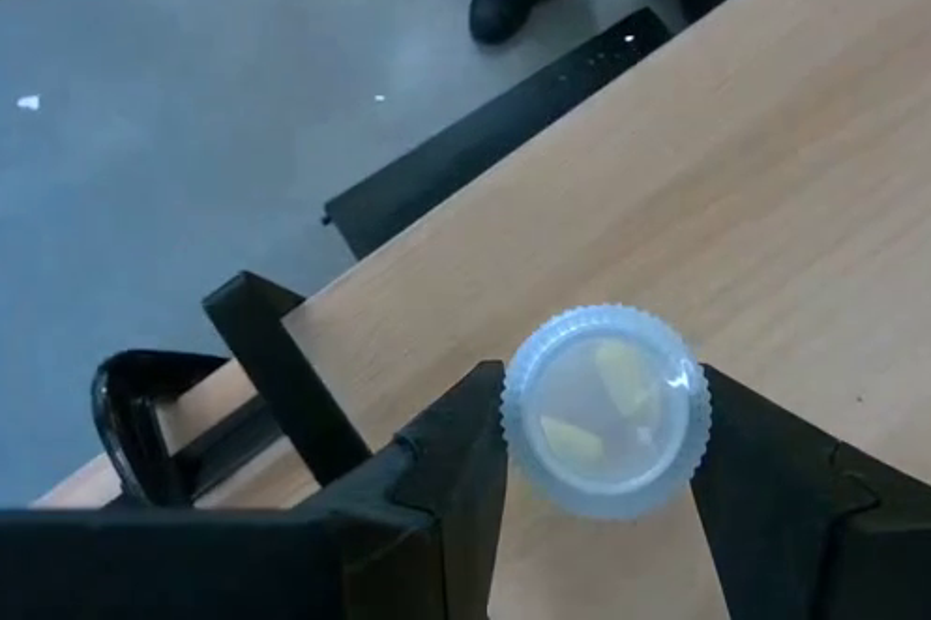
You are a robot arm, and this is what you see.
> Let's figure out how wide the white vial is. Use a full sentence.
To grasp the white vial, the gripper must open about 31 mm.
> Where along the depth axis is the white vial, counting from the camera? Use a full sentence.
The estimated depth of the white vial from the camera is 94 mm.
